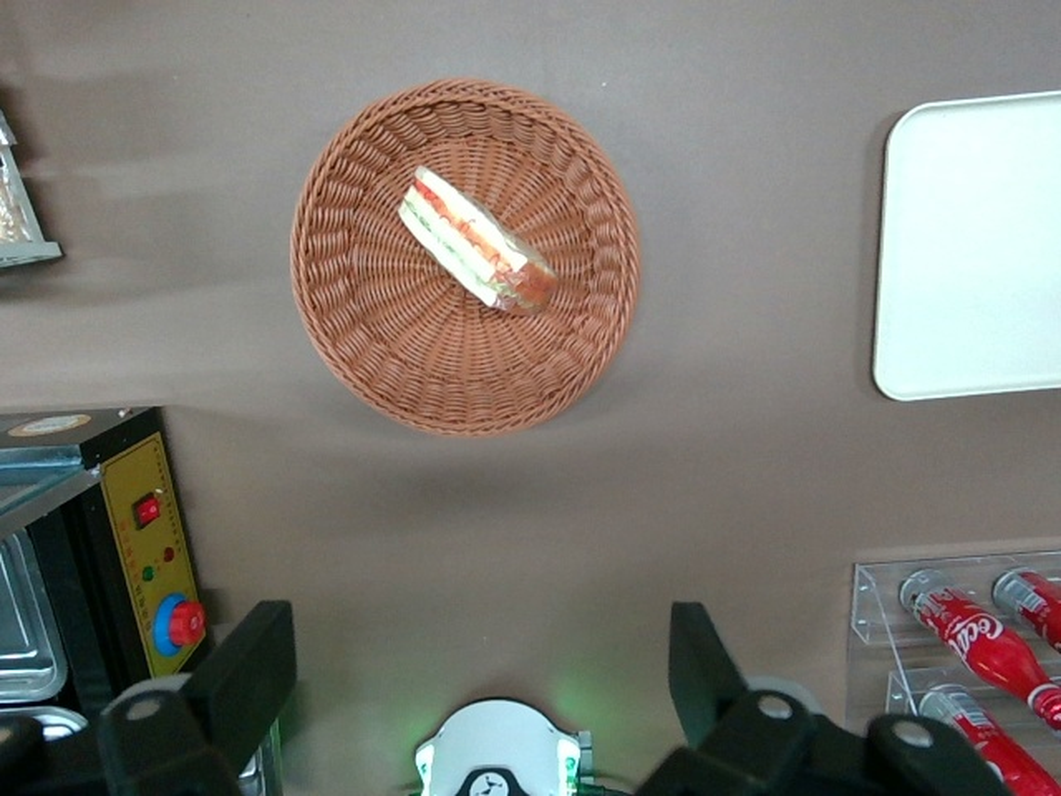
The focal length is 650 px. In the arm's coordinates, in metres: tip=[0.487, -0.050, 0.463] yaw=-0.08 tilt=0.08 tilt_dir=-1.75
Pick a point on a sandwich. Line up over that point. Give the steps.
Sandwich: pixel (473, 241)
Going straight down, the gripper lands at: (522, 345)
Gap right in the image ≈ -0.033 m
Gap up in the image ≈ 0.094 m
Image right, in the arm's axes = (cos(yaw), sin(yaw)) = (cos(-0.08), sin(-0.08)) = (0.997, -0.080)
Image up, in the arm's axes = (-sin(yaw), cos(yaw)) = (0.080, 0.997)
Move = gap right · image right + gap up · image up = -0.033 · (0.997, -0.080) + 0.094 · (0.080, 0.997) = (-0.025, 0.096) m
New position = tip + move = (0.487, -0.050) + (-0.025, 0.096) = (0.462, 0.046) m
Length of the move = √((-0.025)² + 0.096²) = 0.099 m
Lined up already (within 0.02 m)? 0.099 ≥ 0.02, so no
